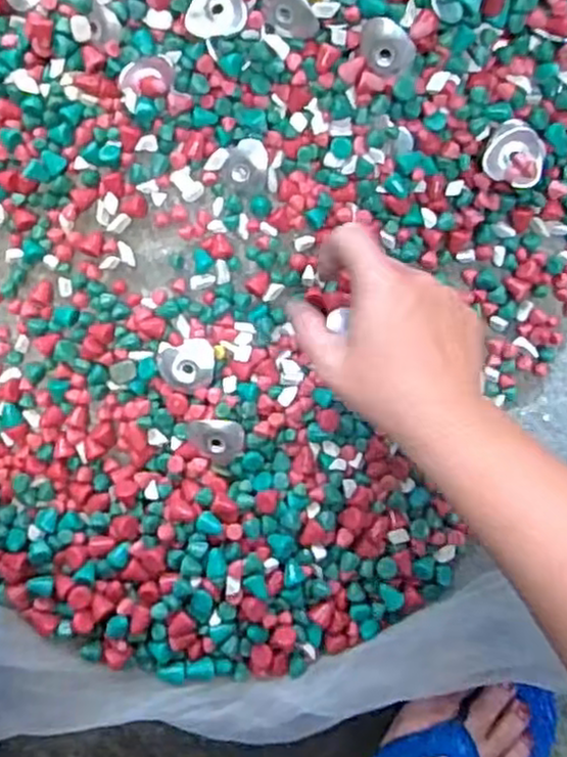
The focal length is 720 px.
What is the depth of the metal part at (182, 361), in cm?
45.4
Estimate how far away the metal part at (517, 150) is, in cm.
44.0
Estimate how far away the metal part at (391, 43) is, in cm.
41.8
